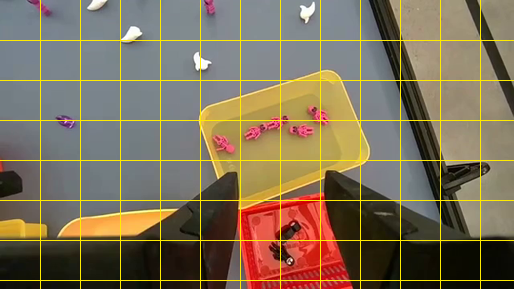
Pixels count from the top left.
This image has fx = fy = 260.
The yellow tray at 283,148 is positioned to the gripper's right.
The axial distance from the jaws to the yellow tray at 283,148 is 0.25 m.
